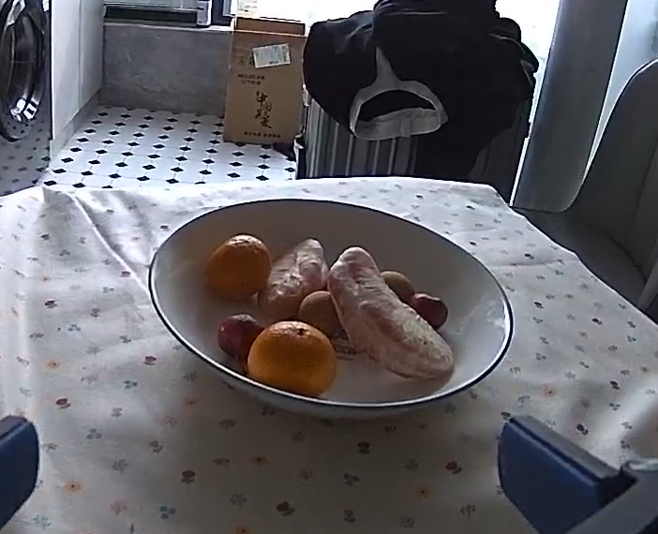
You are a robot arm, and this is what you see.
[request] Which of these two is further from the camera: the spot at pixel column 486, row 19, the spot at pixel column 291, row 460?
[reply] spot at pixel column 486, row 19
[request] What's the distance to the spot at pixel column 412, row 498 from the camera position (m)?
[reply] 0.310
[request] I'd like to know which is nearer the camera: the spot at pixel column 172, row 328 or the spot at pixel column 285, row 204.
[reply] spot at pixel column 172, row 328
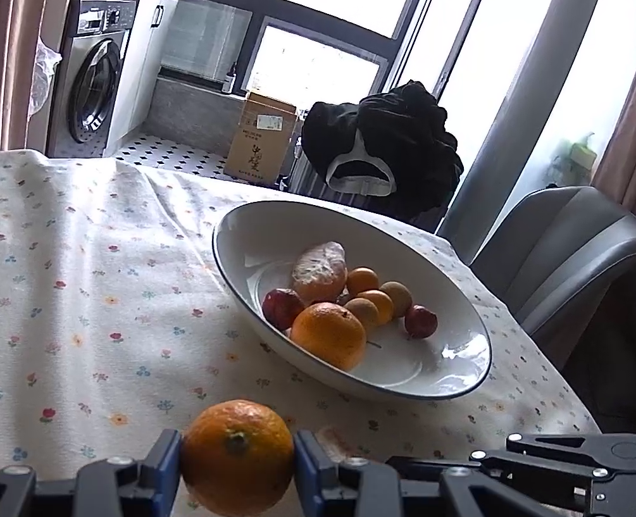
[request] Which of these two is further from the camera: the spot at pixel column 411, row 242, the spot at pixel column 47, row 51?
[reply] spot at pixel column 47, row 51
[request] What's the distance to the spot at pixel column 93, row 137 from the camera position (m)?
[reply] 1.755
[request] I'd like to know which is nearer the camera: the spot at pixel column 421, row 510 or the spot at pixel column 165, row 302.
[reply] spot at pixel column 421, row 510
